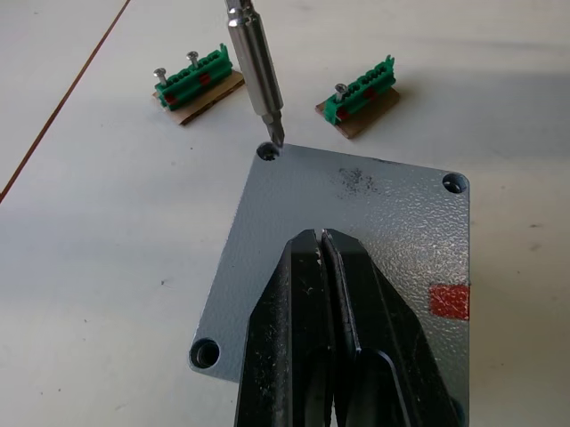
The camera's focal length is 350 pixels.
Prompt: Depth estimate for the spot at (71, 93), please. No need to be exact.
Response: 217 mm.

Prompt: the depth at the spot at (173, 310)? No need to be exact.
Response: 152 mm.

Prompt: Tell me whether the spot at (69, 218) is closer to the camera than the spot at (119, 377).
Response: Nope.

